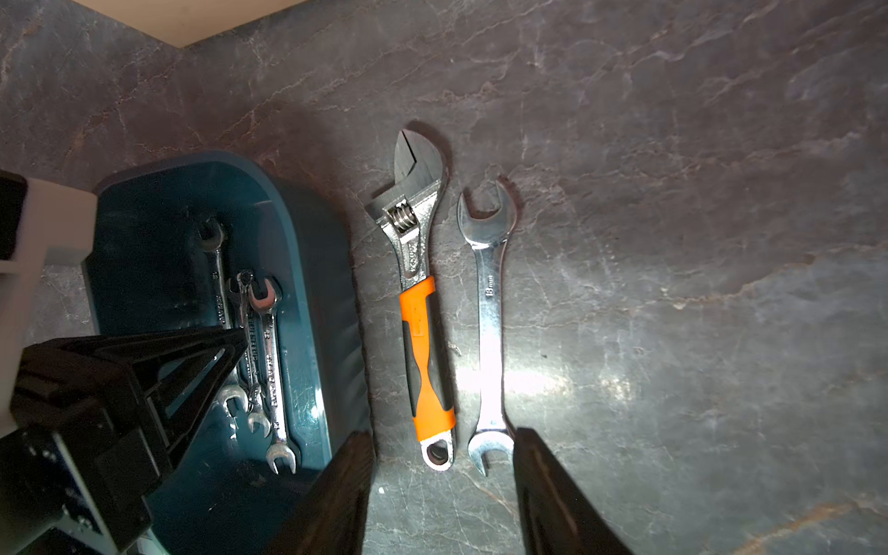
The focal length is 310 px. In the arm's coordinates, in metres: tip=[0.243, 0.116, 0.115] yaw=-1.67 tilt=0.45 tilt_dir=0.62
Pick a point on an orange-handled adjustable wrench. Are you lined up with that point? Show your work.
Orange-handled adjustable wrench: at (422, 336)
Where the gripper would land: (491, 340)
Offset right in the image ≈ -0.040 m
Offset up in the image ≈ 0.001 m
Image right, in the arm's axes = (cos(yaw), sin(yaw)) = (cos(-1.67), sin(-1.67)) = (-0.099, -0.995)
Image up, in the arm's axes = (-sin(yaw), cos(yaw)) = (0.995, -0.099)
Move = offset right × image right + offset up × image up = -0.040 × (-0.099, -0.995) + 0.001 × (0.995, -0.099) = (0.005, 0.040) m
Target = tip + move = (0.243, 0.116) + (0.005, 0.040) = (0.248, 0.156) m
Length of the move = √(0.005² + 0.040²) = 0.040 m
Lined up (within 0.02 m)? 0.040 ≥ 0.02, so no
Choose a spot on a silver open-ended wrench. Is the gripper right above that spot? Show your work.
Silver open-ended wrench: at (490, 326)
Where the gripper would land: (491, 340)
Offset right in the image ≈ 0.000 m
Offset up in the image ≈ 0.008 m
Image right, in the arm's axes = (cos(yaw), sin(yaw)) = (cos(-1.67), sin(-1.67)) = (-0.099, -0.995)
Image up, in the arm's axes = (-sin(yaw), cos(yaw)) = (0.995, -0.099)
Move = offset right × image right + offset up × image up = 0.000 × (-0.099, -0.995) + 0.008 × (0.995, -0.099) = (0.008, -0.001) m
Target = tip + move = (0.243, 0.116) + (0.008, -0.001) = (0.251, 0.115) m
Length of the move = √(0.008² + (-0.001)²) = 0.008 m
Lined up (within 0.02 m)? 0.008 < 0.02, so yes
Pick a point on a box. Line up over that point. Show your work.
Box: at (308, 268)
Where the gripper would land: (491, 340)
Offset right in the image ≈ -0.083 m
Offset up in the image ≈ 0.044 m
Image right, in the arm's axes = (cos(yaw), sin(yaw)) = (cos(-1.67), sin(-1.67)) = (-0.099, -0.995)
Image up, in the arm's axes = (-sin(yaw), cos(yaw)) = (0.995, -0.099)
Move = offset right × image right + offset up × image up = -0.083 × (-0.099, -0.995) + 0.044 × (0.995, -0.099) = (0.052, 0.078) m
Target = tip + move = (0.243, 0.116) + (0.052, 0.078) = (0.295, 0.194) m
Length of the move = √(0.052² + 0.078²) = 0.094 m
Already lined up (within 0.02 m)? 0.094 ≥ 0.02, so no
